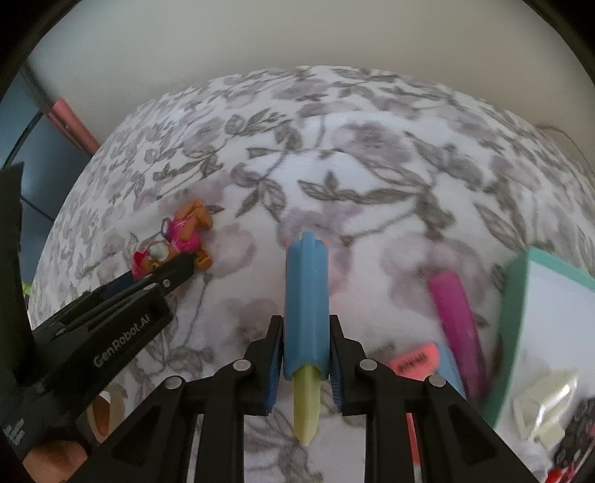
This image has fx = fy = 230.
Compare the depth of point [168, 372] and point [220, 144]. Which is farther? Point [220, 144]
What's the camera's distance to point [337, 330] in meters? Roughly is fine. About 0.10 meters
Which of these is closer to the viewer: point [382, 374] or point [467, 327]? Point [382, 374]
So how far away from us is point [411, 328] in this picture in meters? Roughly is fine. About 0.12 meters
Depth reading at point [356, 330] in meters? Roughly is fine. About 0.13 meters
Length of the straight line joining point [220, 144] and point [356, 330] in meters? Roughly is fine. About 0.23 meters
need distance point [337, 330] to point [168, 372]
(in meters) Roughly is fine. About 0.14 meters
